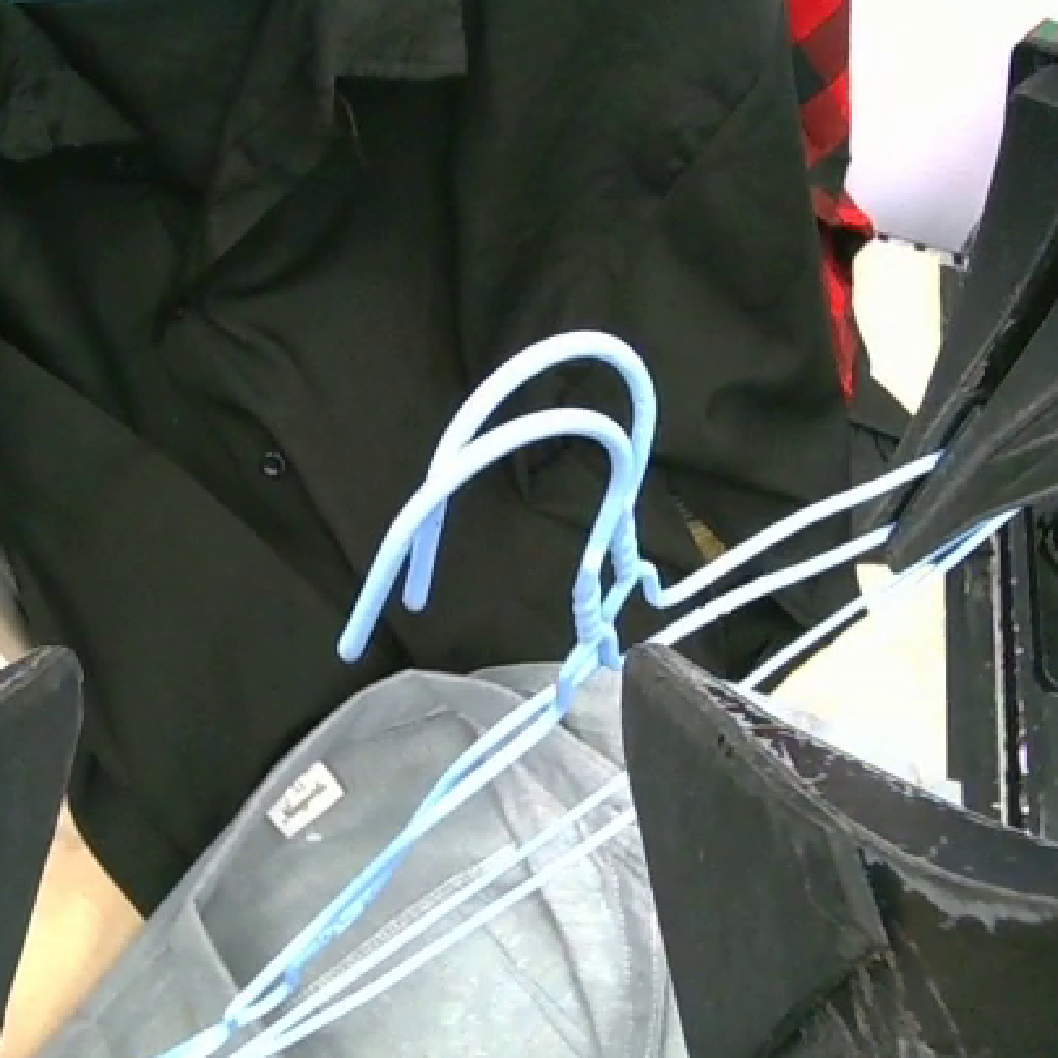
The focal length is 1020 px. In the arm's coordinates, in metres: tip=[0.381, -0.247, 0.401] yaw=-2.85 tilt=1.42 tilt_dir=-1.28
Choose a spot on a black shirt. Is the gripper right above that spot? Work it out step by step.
Black shirt: at (192, 254)
Going straight down, the gripper lands at: (343, 1003)
Gap right in the image ~ -0.071 m
Gap up in the image ~ 0.255 m
Image right, in the arm's axes = (cos(yaw), sin(yaw)) = (cos(-2.85), sin(-2.85)) = (-0.958, -0.287)
Image up, in the arm's axes = (-sin(yaw), cos(yaw)) = (0.287, -0.958)
Move = gap right * image right + gap up * image up = -0.071 * (-0.958, -0.287) + 0.255 * (0.287, -0.958) = (0.141, -0.224) m
New position = tip + move = (0.381, -0.247) + (0.141, -0.224) = (0.522, -0.471) m
Length of the move = sqrt(0.141**2 + (-0.224)**2) = 0.265 m
Lined up (within 0.02 m)? 0.265 >= 0.02, so no
